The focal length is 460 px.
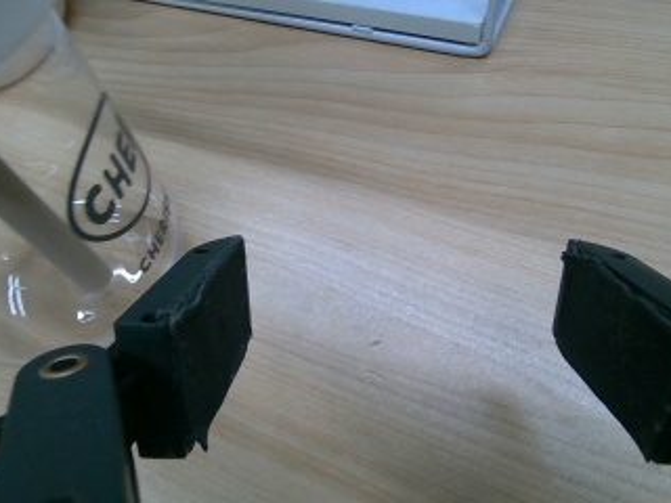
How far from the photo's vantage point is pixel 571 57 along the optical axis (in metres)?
0.194

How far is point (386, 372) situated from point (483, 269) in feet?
0.148

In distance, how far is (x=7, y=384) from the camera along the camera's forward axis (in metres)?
0.140

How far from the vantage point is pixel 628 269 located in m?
0.077

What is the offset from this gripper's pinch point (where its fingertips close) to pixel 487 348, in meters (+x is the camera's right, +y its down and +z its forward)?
(0.027, 0.021, 0.015)

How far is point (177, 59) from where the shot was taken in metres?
0.224

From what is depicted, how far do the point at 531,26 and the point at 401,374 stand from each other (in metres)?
0.180

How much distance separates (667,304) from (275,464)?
0.096m

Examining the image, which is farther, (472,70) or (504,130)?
(472,70)

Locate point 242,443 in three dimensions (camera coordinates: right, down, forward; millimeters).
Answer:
(-24, 51, 121)

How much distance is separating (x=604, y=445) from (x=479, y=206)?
8.1 centimetres

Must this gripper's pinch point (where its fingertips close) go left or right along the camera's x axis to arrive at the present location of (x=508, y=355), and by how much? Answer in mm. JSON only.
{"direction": "right", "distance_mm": 33}

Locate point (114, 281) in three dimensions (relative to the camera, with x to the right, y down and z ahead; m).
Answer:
(-0.070, 0.010, 0.149)

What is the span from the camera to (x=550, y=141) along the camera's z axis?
0.551 feet

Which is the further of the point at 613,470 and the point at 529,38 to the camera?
the point at 529,38

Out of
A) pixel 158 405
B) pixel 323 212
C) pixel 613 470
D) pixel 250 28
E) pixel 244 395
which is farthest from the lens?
pixel 250 28

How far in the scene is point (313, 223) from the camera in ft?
0.523

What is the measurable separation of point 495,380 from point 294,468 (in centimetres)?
5.8

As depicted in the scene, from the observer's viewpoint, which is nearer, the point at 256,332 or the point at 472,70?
the point at 256,332

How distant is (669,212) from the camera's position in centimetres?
14.4

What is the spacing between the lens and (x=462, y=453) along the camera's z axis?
113 millimetres

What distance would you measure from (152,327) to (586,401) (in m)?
0.108

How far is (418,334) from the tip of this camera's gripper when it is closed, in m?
0.028

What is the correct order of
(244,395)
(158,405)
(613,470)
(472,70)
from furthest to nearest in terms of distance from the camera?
(472,70)
(244,395)
(613,470)
(158,405)

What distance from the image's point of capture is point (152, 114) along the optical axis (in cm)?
20.3

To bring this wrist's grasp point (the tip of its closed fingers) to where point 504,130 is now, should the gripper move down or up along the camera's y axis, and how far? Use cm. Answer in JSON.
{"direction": "up", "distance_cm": 5.3}

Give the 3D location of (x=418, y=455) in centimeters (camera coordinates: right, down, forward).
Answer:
(2.1, 5.2, 11.4)
